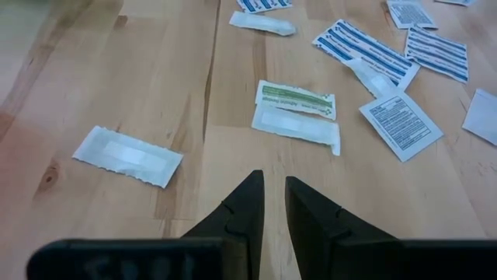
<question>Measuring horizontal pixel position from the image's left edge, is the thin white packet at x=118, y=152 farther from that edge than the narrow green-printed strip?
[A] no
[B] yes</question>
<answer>[A] no</answer>
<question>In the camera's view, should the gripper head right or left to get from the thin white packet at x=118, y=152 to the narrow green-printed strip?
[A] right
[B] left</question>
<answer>[A] right</answer>
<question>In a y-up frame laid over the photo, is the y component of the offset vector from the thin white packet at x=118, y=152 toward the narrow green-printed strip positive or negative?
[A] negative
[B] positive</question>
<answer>[B] positive</answer>
